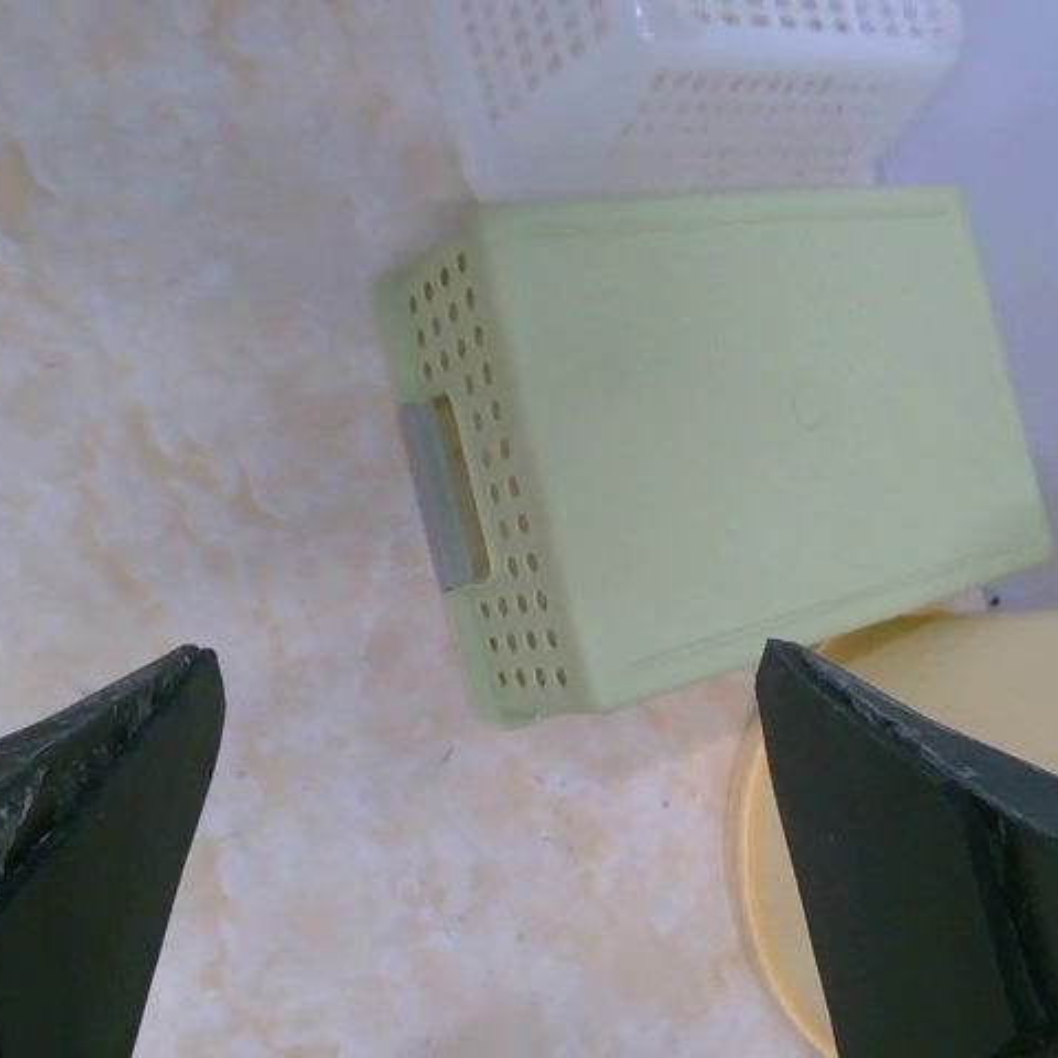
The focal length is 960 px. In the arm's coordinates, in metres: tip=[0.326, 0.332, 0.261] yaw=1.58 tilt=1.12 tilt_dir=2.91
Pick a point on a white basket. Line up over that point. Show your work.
White basket: pixel (627, 98)
Going straight down, the gripper lands at: (209, 694)
Offset right in the image ≈ 0.136 m
Offset up in the image ≈ 0.245 m
Image right, in the arm's axes = (cos(yaw), sin(yaw)) = (cos(1.58), sin(1.58)) = (-0.009, 1.000)
Image up, in the arm's axes = (-sin(yaw), cos(yaw)) = (-1.000, -0.009)
Move = offset right × image right + offset up × image up = 0.136 × (-0.009, 1.000) + 0.245 × (-1.000, -0.009) = (-0.246, 0.134) m
New position = tip + move = (0.326, 0.332) + (-0.246, 0.134) = (0.080, 0.466) m
Distance to move = √((-0.246)² + 0.134²) = 0.280 m
Lined up already (within 0.02 m)? 0.280 ≥ 0.02, so no
